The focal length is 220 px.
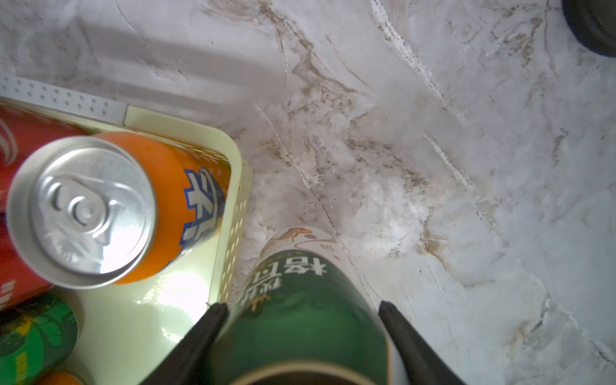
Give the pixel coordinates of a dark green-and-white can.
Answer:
(300, 317)

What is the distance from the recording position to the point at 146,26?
19.1 cm

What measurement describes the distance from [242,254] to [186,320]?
7.7 centimetres

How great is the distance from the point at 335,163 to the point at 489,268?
0.590 feet

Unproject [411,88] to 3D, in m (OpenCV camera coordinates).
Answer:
(0.100, -0.089, 0.201)

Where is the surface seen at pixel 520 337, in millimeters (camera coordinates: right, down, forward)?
(217, 136, 216)

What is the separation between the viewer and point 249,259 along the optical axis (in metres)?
0.203

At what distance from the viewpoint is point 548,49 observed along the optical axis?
203mm

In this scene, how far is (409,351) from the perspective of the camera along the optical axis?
69mm

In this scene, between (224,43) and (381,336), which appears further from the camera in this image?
(224,43)

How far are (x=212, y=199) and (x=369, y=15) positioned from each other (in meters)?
0.203

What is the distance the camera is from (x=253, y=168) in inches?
7.86

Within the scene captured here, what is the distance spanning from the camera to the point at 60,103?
0.367ft

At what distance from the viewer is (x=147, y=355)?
0.661 ft

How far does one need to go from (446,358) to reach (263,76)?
310 mm

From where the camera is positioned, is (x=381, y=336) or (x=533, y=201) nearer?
(x=381, y=336)

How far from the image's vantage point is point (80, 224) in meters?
0.083

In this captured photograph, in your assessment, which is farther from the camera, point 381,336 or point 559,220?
point 559,220

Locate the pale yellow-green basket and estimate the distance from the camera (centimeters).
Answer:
[186, 128], 11.5 centimeters
